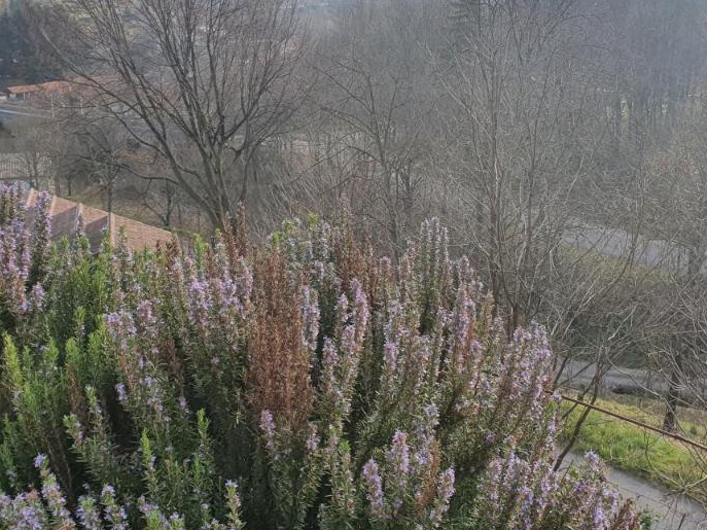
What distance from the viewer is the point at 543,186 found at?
35.5 ft

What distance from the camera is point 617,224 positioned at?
14051 millimetres

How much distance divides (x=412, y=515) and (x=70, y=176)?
27949 mm

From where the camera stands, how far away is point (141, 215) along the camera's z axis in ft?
117

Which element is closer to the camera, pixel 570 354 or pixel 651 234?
pixel 570 354

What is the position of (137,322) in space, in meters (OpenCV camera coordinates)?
(-1.14, 0.30, 3.98)

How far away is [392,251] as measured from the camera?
32.8 ft

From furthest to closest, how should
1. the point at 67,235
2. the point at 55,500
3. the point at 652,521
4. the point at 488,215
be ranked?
the point at 488,215 > the point at 67,235 > the point at 652,521 > the point at 55,500

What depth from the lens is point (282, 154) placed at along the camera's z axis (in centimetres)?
2148

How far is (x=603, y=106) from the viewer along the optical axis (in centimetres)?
2008

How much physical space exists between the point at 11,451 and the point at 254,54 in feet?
42.5

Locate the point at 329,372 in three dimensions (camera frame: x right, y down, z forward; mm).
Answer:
(-107, 472, 3395)

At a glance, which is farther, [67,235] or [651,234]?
[651,234]

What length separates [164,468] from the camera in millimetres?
3147

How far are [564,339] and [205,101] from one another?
926 centimetres

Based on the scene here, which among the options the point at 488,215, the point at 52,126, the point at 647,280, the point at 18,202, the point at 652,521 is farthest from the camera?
the point at 52,126

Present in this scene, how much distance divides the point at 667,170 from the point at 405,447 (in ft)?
47.8

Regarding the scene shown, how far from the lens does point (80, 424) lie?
3.25m

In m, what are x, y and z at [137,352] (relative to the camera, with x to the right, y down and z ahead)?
(-0.99, 0.40, 3.49)

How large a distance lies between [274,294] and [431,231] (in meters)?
1.89

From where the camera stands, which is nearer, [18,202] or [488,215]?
[18,202]

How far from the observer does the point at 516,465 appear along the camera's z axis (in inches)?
121

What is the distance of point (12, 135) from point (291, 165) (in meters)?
23.9
